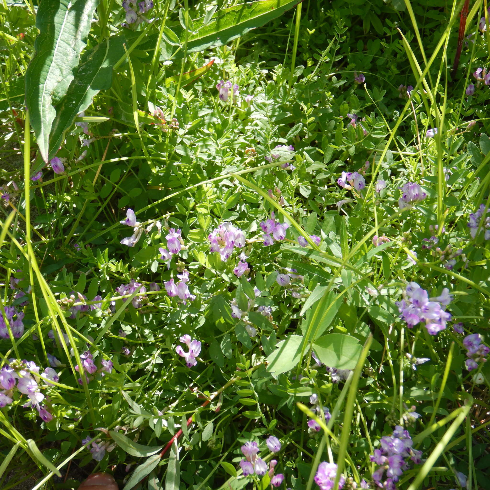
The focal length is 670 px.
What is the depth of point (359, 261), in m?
0.30
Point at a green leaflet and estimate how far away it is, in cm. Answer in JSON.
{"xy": [85, 86], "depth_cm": 32.1}
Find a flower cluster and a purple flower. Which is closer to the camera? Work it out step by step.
Flower cluster: at (424, 308), depth ≈ 26.2 cm
Purple flower: at (191, 350), depth ≈ 30.1 cm
Depths: 26.2 < 30.1
Closer to the camera: flower cluster
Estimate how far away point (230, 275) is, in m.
0.31
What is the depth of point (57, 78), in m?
0.31
